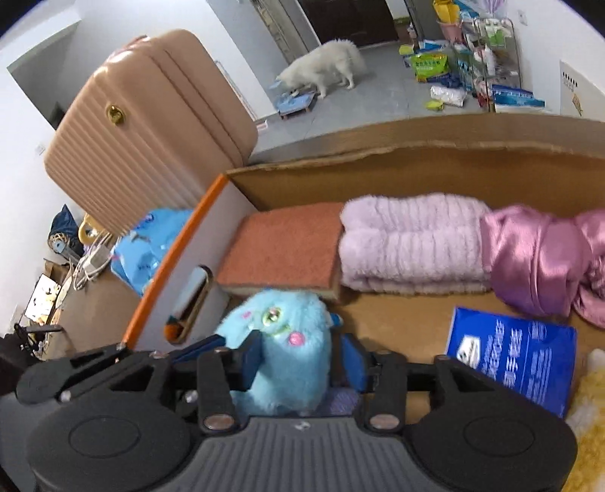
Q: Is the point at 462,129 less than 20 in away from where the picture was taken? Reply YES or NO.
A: YES
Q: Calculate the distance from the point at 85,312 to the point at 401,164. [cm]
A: 53.5 cm
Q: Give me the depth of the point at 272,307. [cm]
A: 16.7 cm
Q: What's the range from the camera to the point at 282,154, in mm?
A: 348 mm
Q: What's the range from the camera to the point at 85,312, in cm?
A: 39.5 cm
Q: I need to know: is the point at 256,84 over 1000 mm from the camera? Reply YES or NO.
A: YES
